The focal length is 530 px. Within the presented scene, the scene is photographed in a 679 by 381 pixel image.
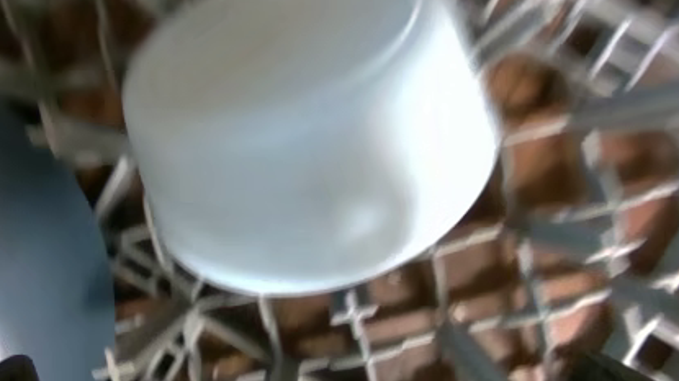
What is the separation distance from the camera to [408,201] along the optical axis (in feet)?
0.451

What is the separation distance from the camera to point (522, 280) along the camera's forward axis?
24.3 cm

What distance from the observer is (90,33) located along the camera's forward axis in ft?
0.757

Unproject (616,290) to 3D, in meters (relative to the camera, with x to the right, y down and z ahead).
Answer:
(0.121, 0.044, 0.243)

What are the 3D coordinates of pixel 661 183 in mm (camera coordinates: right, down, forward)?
(140, -3, 243)

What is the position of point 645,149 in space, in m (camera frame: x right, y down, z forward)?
(0.132, -0.018, 0.242)

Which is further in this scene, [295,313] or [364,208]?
[295,313]

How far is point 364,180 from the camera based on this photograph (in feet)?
0.442

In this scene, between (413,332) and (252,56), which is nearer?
(252,56)

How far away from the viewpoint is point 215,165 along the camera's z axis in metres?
0.135

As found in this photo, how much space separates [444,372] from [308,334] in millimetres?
64

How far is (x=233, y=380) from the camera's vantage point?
0.241 m

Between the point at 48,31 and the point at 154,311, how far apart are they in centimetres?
13.6

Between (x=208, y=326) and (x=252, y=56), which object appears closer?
(x=252, y=56)

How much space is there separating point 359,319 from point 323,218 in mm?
118

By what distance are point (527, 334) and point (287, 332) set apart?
0.108 m

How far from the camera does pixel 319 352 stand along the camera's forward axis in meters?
0.242

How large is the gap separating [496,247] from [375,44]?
13.9cm

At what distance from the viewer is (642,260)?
0.245 metres

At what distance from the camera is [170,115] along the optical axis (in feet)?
0.444

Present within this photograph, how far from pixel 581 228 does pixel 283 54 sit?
16.4 cm
